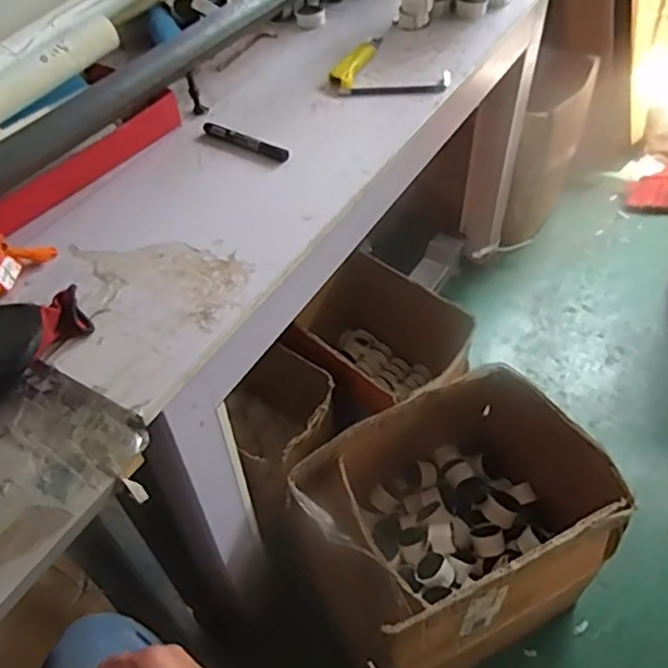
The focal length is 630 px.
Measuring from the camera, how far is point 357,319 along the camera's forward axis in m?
1.54

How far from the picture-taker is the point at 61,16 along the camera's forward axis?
3.214 feet

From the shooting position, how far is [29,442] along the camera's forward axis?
22.93 inches

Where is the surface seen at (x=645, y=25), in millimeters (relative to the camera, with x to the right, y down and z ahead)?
(1050, -1044, 2255)

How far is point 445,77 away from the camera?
1.00 metres

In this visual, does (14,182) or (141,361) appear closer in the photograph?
(141,361)

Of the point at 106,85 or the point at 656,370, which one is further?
the point at 656,370

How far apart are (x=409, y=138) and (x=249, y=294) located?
357 millimetres

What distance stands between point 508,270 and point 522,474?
31.36 inches

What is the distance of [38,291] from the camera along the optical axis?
2.323 feet

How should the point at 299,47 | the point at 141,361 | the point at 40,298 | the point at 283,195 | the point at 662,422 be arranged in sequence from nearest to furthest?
the point at 141,361
the point at 40,298
the point at 283,195
the point at 299,47
the point at 662,422

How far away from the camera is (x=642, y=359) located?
1607 millimetres

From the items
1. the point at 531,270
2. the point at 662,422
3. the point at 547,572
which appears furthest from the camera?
the point at 531,270

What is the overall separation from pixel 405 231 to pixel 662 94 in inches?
47.47

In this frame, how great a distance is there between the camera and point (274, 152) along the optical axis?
866mm

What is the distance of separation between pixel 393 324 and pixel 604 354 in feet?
1.75

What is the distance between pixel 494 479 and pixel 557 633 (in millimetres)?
288

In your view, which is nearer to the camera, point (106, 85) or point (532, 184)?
point (106, 85)

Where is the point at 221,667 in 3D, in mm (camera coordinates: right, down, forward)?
(-198, 582, 1079)

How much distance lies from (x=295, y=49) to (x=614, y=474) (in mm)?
861

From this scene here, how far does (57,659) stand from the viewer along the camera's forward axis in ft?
1.91

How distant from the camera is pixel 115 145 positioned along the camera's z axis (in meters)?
0.86

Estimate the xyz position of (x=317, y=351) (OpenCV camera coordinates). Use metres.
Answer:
(-0.034, 0.034, 1.178)
